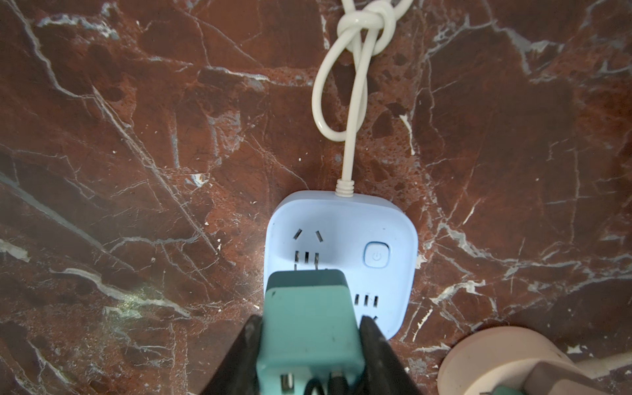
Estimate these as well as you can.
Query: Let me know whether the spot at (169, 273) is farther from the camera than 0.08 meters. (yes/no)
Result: yes
